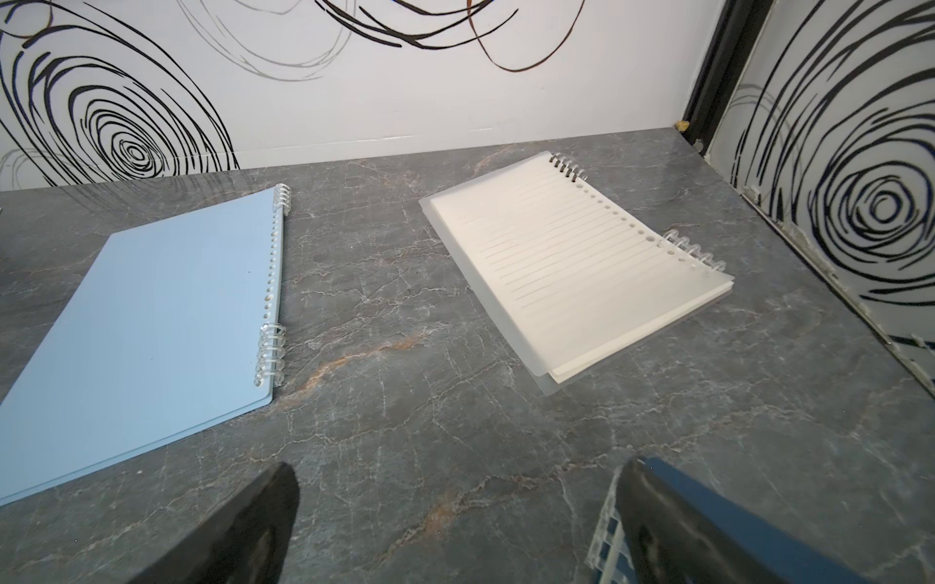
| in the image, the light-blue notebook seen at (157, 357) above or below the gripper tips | above |
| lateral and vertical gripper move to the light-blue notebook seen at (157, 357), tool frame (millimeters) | 222 left, then 61 down |
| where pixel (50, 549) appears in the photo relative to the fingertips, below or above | below |
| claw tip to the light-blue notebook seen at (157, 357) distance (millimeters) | 264 |
